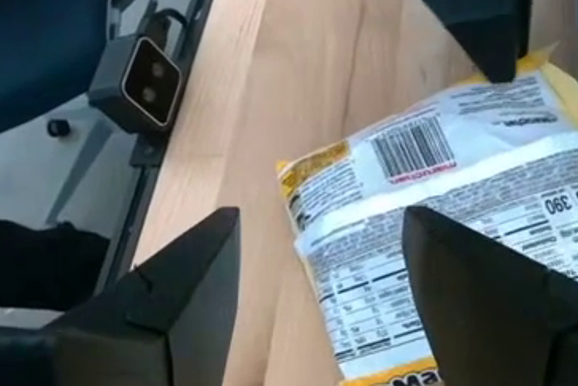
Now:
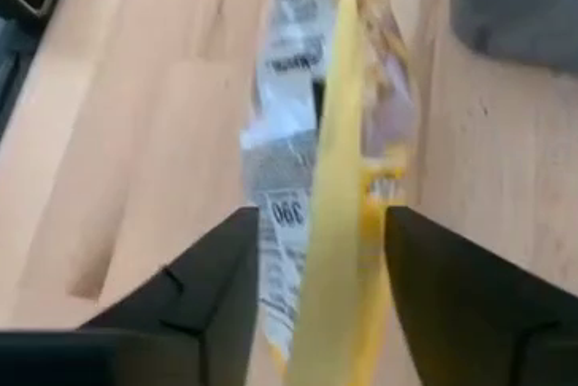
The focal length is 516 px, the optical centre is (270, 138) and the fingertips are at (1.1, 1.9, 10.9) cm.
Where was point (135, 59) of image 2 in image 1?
[264, 163]
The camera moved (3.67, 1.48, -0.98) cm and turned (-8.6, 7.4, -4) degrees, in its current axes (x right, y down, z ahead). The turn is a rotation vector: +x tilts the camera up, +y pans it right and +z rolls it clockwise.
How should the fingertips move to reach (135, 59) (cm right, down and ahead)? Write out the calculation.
Same point in image 1: (264, 163)
Lens distortion: small
Without the rotation = (264, 163) rotated by (8.6, -7.4, 4) degrees = (198, 82)
Parallax in x = 198 − 135 = 63 px
Pixels from centre = 198 − 270 = -72 px
Depth = (focal length × move right − pixels from centre × move ahead) ÷ parallax = (516 × 3.67 − (-72) × (-0.98)) ÷ 63 = (1893.72 − 70.56) ÷ 63 = 1823.16 ÷ 63 = 28.9 cm
Right of the camera = (x − centre x) × depth ÷ focal length = (135 − 270) × 28.9 ÷ 516 = -7.6 cm
Down from the camera = (y − centre y) × depth ÷ focal length = (59 − 138) × 28.9 ÷ 516 = -4.4 cm
From the fingertips = (right, down, depth) − fingertips = (-7.6, -4.4, 28.9) − (1.1, 1.9, 10.9) = (-8.7, -6.3, 18.0) cm
Is that point where the fingertips would close? no
